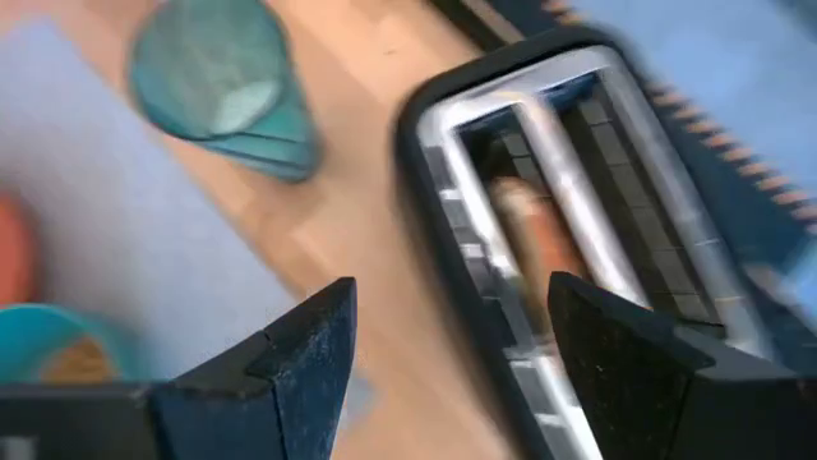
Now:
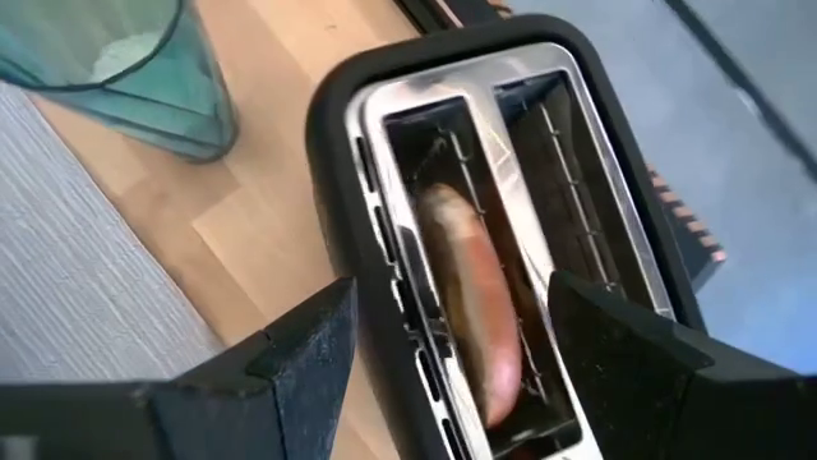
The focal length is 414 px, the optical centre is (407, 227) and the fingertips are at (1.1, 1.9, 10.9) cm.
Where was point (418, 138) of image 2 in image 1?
[481, 141]
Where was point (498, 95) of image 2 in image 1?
[548, 96]
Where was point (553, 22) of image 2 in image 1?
[588, 29]
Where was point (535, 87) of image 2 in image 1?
[579, 86]
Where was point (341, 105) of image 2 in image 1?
[413, 122]
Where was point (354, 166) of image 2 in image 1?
[428, 170]
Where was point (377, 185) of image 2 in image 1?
[452, 184]
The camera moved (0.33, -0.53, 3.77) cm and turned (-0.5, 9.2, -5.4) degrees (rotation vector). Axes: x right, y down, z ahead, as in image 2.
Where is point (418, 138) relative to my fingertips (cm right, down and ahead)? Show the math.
Match in image 1: (481, 141)
Lens distortion: small
Without the rotation = (481, 141) rotated by (0.5, -9.2, 5.4) degrees = (422, 143)
Shift in y = 143 − 138 = 5 px, too small to triangulate
Depth ≈ 16.1 cm
Right of the camera = (x − centre x) × depth ÷ focal length = (418 − 407) × 16.1 ÷ 414 = 0.4 cm
Down from the camera = (y − centre y) × depth ÷ focal length = (138 − 227) × 16.1 ÷ 414 = -3.5 cm
From the fingertips = (right, down, depth) − fingertips = (0.4, -3.5, 16.1) − (1.1, 1.9, 10.9) = (-0.7, -5.4, 5.2) cm
Is that point where the fingertips would close? no
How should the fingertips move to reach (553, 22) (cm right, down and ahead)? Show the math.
Match in image 1: (588, 29)
Lens distortion: small
Without the rotation = (588, 29) rotated by (0.5, -9.2, 5.4) degrees = (531, 50)
Shift in y = 50 − 22 = 28 px
Pixels from centre = 50 − 227 = -177 px
Depth = (focal length × move down − pixels from centre × move ahead) ÷ shift = (414 × (-0.53) − (-177) × 3.77) ÷ 28 = (-219.42 − (-667.29)) ÷ 28 = 447.87 ÷ 28 = 16.0 cm
Right of the camera = (x − centre x) × depth ÷ focal length = (553 − 407) × 16.0 ÷ 414 = 5.6 cm
Down from the camera = (y − centre y) × depth ÷ focal length = (22 − 227) × 16.0 ÷ 414 = -7.9 cm
From the fingertips = (right, down, depth) − fingertips = (5.6, -7.9, 16.0) − (1.1, 1.9, 10.9) = (4.5, -9.8, 5.1) cm
Is that point where the fingertips would close? no
